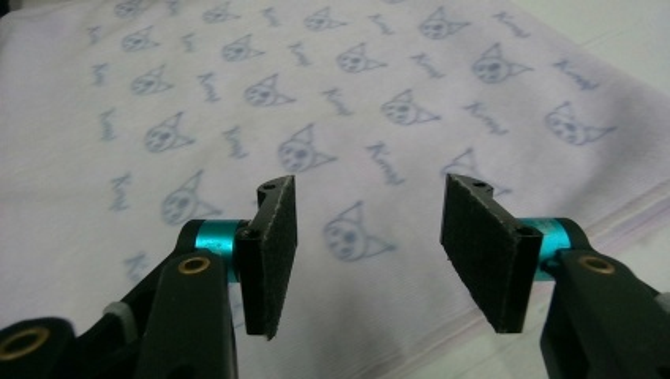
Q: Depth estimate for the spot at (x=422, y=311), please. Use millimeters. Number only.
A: 130
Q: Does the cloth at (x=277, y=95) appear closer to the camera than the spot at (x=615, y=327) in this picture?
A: nope
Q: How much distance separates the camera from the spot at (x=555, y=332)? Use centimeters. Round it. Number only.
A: 7
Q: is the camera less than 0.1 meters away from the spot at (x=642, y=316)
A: yep
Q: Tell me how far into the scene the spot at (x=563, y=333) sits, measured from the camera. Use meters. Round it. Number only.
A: 0.07
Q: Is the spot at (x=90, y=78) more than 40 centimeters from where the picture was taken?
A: nope
